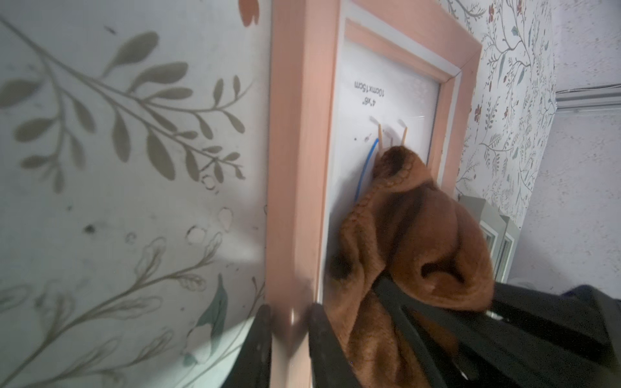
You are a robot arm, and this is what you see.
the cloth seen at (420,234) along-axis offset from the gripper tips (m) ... 0.025
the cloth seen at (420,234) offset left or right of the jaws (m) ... right: 0.062
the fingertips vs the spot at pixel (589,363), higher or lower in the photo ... higher
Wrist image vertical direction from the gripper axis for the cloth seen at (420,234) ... up
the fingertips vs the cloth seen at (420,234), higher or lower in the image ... lower
